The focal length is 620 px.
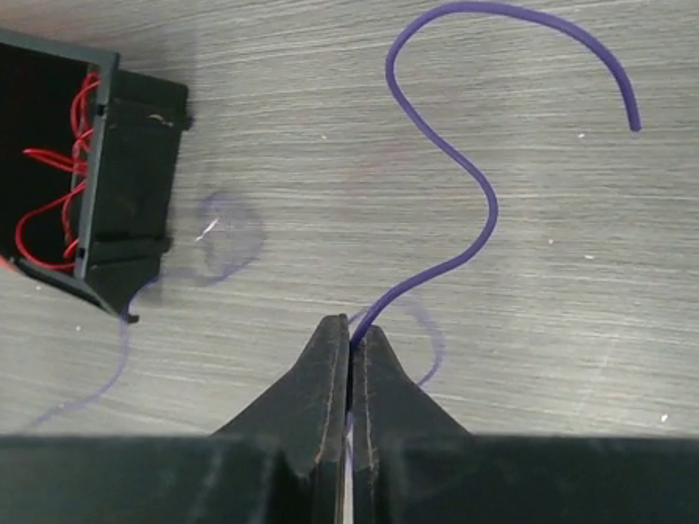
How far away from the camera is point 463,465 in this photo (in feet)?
0.109

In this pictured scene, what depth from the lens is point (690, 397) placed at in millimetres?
307

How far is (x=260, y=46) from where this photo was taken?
1.326 ft

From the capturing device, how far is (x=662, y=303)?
30.9 cm

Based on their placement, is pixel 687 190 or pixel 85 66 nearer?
pixel 687 190

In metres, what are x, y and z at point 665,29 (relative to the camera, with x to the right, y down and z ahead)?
(0.156, -0.115, 0.297)

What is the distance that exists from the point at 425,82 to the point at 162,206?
0.679 feet

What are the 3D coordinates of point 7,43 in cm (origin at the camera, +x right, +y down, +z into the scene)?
(-22.2, -14.2, 39.9)

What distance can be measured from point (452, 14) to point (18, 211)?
33.7cm

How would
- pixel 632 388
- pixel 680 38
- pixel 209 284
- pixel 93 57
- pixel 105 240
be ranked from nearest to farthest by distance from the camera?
pixel 680 38
pixel 632 388
pixel 93 57
pixel 105 240
pixel 209 284

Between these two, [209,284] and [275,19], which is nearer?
[275,19]

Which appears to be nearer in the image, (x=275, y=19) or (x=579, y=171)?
(x=579, y=171)

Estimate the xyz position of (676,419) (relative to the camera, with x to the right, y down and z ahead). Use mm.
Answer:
(168, 81, 310)

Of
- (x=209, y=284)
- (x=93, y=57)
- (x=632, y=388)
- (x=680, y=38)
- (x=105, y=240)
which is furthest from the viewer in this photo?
(x=209, y=284)

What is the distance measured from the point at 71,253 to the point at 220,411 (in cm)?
17.6

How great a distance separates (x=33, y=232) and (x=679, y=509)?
0.510 metres

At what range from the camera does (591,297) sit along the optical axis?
32.4cm

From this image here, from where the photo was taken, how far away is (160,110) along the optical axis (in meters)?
0.404

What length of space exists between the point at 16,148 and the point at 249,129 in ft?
0.569

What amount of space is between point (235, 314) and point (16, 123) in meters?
0.206

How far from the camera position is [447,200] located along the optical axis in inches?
14.00

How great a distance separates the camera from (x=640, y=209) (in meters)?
0.310

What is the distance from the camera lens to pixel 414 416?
0.087 m
